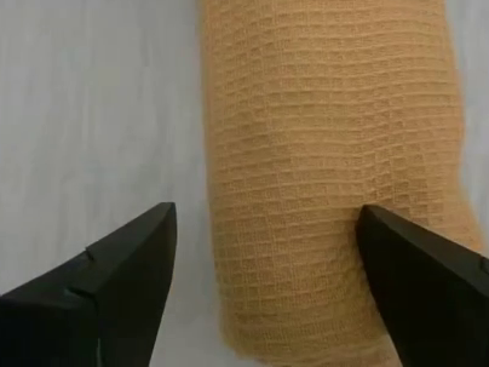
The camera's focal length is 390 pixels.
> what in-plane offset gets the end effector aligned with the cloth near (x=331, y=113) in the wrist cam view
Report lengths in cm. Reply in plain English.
Roughly 1.6 cm to the right and 2.7 cm up.
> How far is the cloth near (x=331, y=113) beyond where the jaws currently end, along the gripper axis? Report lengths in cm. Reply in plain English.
1.2 cm from the fingertips.
